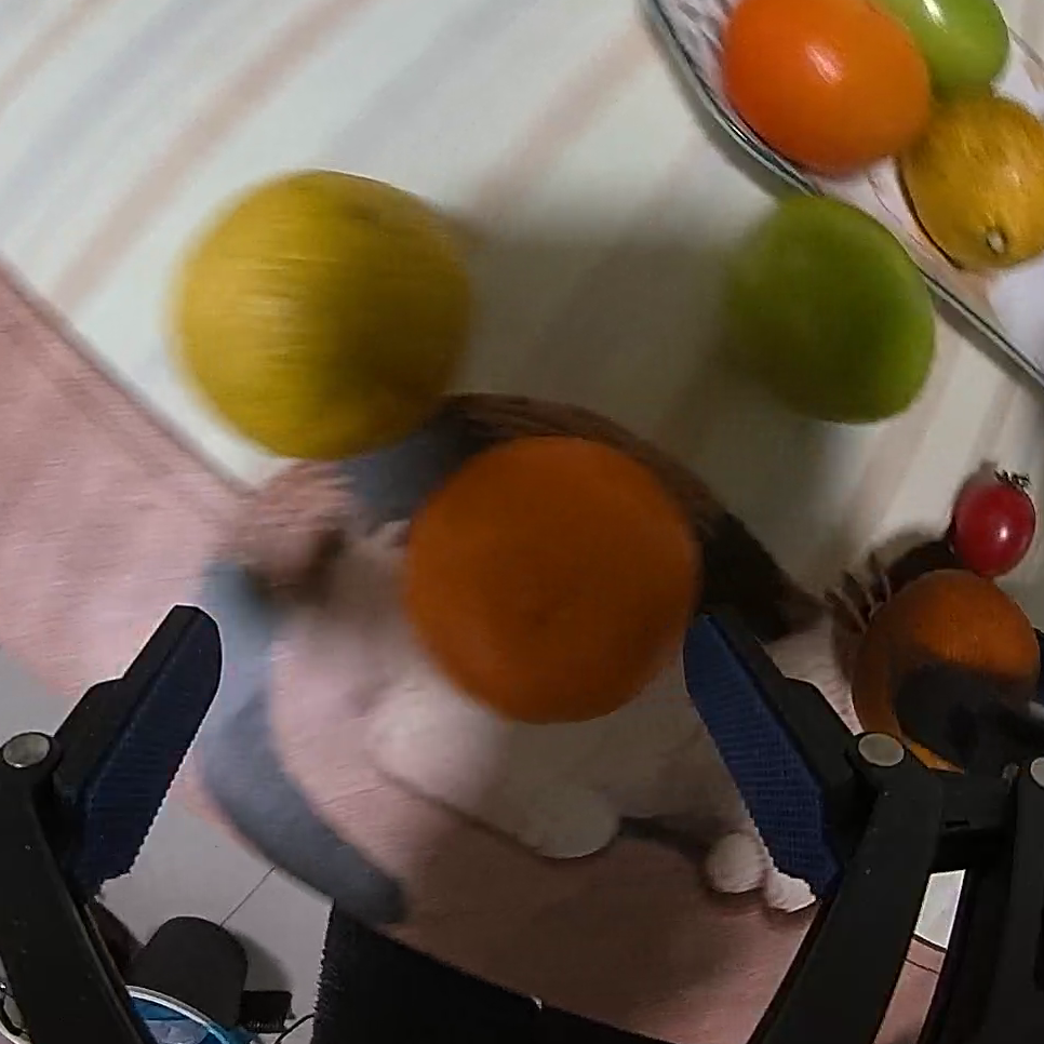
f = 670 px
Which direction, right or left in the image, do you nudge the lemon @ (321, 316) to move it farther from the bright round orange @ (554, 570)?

Left.

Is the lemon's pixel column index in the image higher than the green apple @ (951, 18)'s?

No.

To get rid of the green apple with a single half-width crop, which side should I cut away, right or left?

Right.

